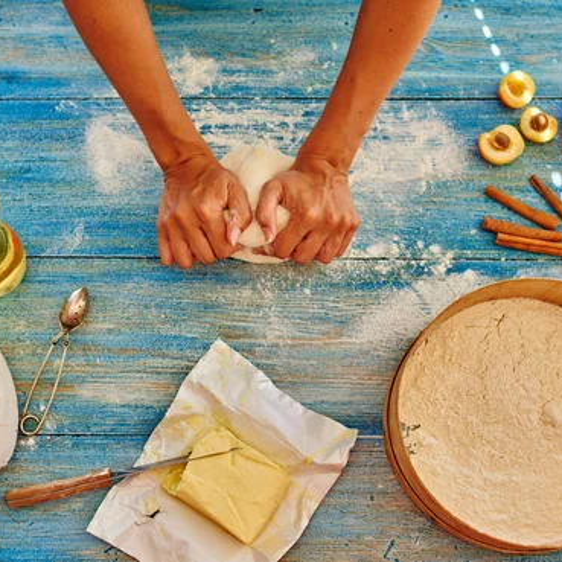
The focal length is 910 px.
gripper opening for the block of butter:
3 inches
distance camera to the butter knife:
33 inches
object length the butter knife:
9 inches
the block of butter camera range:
32 inches
